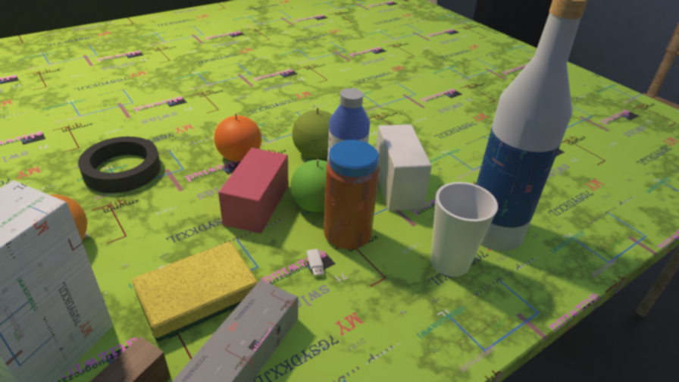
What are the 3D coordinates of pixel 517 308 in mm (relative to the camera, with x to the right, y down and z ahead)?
(199, 131, 559)

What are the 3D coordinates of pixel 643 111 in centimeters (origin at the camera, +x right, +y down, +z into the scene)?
(56.8, -14.9, 93.8)

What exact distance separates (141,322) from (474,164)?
0.517 meters

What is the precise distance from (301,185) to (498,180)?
23.6 cm

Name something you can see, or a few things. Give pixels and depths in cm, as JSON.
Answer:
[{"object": "block", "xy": [402, 167], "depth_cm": 63.5}, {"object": "bottle", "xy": [530, 129], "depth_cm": 52.2}, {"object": "sponge", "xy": [193, 289], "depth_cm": 52.5}]

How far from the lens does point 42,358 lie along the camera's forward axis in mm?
440

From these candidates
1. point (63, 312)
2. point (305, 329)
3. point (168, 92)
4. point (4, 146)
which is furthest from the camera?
point (168, 92)

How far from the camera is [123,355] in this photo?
0.445 m

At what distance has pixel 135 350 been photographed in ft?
1.474

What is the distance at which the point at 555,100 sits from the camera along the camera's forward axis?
0.508 m

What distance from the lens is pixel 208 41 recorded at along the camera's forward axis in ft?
3.580

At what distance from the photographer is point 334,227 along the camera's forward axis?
0.596 m

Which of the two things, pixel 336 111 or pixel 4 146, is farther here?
pixel 4 146

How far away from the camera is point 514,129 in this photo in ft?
1.744

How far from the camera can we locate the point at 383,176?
0.698 m

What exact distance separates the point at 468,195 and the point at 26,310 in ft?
1.470

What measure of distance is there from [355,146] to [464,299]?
0.212 metres

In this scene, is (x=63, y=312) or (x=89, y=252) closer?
(x=63, y=312)
